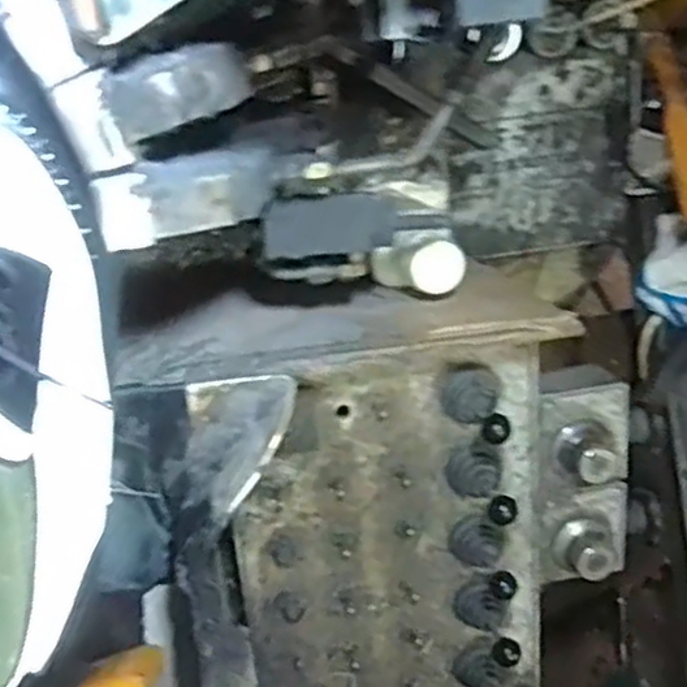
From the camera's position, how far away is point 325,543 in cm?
69.7

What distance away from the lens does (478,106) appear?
86.4 cm

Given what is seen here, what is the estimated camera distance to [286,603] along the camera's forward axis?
2.264 feet

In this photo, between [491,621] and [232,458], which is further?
[491,621]

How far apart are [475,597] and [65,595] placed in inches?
17.60

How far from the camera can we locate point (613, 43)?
86.4 centimetres

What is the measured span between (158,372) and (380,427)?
7.45 inches

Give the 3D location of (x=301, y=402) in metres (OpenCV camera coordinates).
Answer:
(-0.033, 0.045, 0.659)

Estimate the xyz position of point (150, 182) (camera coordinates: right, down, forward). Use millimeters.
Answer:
(-86, -70, 400)

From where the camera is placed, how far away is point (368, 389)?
66.6cm

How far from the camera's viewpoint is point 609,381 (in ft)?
2.332

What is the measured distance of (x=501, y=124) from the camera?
87.4cm

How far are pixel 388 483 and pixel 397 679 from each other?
0.601ft

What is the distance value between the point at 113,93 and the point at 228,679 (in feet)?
1.138

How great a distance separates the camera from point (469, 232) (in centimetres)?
89.6

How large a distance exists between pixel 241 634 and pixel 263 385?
0.177 meters

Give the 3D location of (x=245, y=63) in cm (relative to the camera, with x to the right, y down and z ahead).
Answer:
(-5.4, -14.7, 48.7)

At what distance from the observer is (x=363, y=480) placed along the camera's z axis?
68.6 cm

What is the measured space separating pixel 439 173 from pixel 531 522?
0.335m
